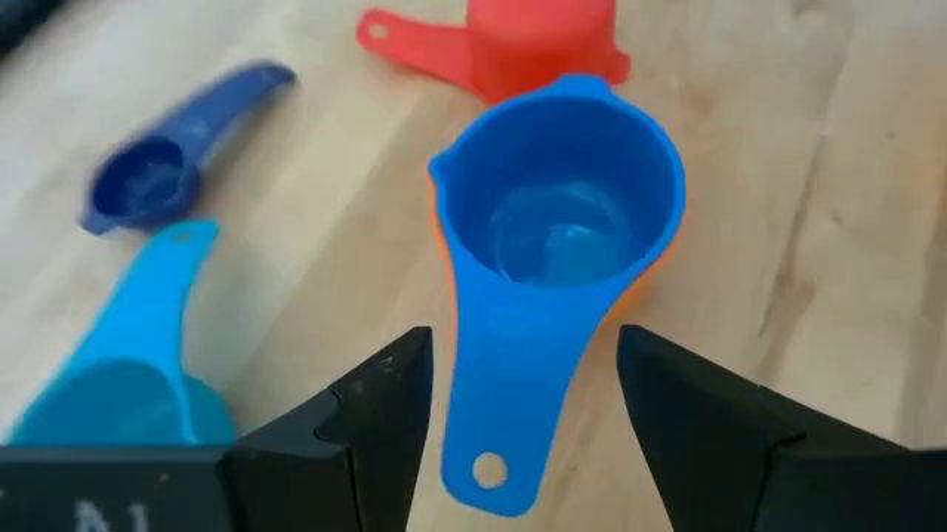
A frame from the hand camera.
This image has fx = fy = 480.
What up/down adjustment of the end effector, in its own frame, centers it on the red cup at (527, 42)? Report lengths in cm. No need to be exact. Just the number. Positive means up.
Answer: 8
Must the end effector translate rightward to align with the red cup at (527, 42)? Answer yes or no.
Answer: yes
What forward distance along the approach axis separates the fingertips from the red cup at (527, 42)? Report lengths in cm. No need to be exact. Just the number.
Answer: 14
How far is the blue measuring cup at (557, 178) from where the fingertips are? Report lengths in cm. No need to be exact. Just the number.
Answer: 11
